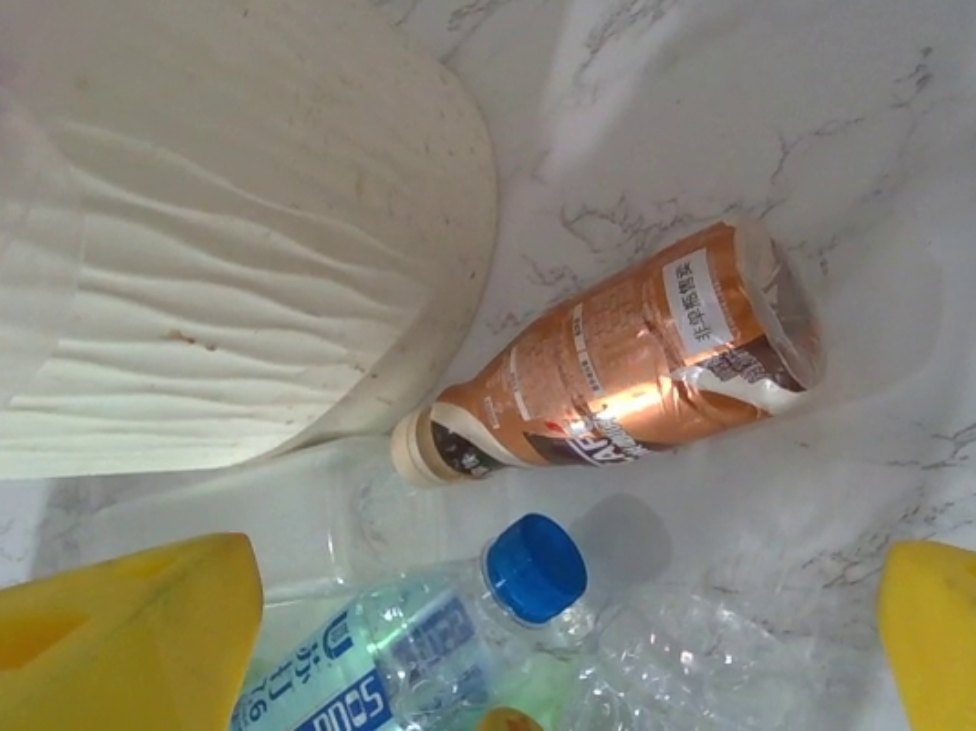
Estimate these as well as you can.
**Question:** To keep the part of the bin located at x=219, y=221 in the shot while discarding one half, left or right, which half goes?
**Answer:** Right

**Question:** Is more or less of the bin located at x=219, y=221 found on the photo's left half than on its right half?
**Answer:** More

